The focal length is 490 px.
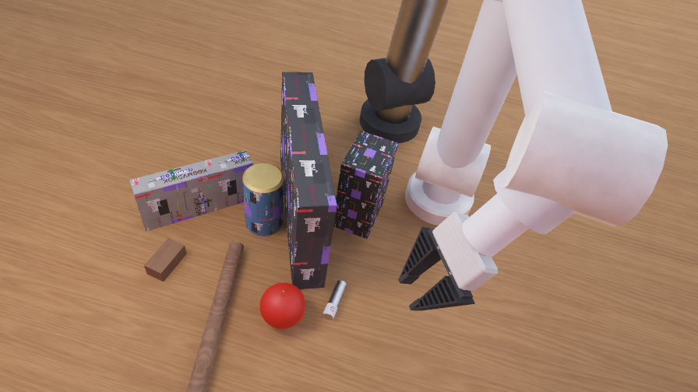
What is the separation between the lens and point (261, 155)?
98.6cm

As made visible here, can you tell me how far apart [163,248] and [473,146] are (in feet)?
1.720

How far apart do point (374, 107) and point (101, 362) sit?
66.9 centimetres

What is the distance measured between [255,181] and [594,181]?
1.663 feet

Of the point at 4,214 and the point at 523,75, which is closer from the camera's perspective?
the point at 523,75

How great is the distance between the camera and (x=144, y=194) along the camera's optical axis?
770 mm

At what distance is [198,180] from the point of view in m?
0.804

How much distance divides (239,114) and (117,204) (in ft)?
1.065

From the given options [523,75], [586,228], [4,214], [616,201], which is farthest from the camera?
[586,228]

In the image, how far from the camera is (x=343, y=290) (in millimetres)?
785

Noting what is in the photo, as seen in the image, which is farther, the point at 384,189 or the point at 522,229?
the point at 384,189

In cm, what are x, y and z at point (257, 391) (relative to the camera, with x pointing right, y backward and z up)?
(-12.7, -67.8, -27.3)

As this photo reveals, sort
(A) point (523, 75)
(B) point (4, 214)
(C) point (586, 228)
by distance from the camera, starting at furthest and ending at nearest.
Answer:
(C) point (586, 228) → (B) point (4, 214) → (A) point (523, 75)

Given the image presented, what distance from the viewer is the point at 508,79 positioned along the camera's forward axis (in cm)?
66.2

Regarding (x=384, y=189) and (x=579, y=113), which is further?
(x=384, y=189)

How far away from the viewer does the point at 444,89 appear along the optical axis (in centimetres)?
121.6

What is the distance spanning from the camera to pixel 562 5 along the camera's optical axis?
0.481 meters

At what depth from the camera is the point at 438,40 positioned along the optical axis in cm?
136.8

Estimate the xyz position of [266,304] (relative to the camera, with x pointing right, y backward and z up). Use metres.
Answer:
(-0.120, -0.709, -0.158)

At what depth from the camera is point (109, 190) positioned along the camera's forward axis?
880mm

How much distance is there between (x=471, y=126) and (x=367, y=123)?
13.56 inches

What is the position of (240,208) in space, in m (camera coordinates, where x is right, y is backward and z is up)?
(-0.198, -0.890, -0.022)

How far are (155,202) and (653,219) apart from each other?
0.961 meters
